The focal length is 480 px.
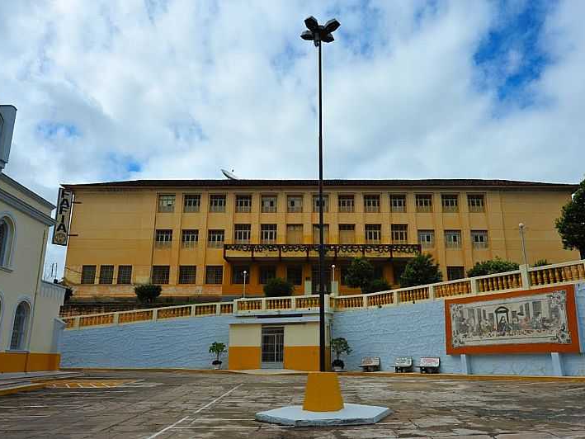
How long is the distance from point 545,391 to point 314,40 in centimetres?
1021

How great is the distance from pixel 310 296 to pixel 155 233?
925 inches

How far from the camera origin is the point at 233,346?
88.3 ft

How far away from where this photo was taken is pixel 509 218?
144 ft

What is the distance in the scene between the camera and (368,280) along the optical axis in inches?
1419

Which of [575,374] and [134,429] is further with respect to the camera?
[575,374]

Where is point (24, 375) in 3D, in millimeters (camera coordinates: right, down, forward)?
(-10512, 6129, 18951)

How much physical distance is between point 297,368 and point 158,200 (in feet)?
86.7

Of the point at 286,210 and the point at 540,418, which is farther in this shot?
the point at 286,210

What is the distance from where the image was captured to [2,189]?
17608 millimetres

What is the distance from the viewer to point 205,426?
7729 millimetres

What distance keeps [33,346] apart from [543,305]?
20.0 meters

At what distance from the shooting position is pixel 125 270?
44.3m

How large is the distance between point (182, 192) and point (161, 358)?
21478mm

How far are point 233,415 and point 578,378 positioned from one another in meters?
11.8

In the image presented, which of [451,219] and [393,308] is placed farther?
[451,219]

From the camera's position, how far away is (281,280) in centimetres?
3613

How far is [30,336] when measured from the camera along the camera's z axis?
65.8 ft

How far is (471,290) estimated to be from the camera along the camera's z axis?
1914cm

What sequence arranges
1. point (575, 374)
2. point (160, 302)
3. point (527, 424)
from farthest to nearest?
point (160, 302)
point (575, 374)
point (527, 424)

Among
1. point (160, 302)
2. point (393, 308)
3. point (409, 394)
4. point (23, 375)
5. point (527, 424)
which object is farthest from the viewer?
point (160, 302)

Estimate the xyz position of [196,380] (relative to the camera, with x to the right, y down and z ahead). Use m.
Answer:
(-3.74, 6.30, 18.84)

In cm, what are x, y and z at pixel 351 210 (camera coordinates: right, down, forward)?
(553, -89, 4548)
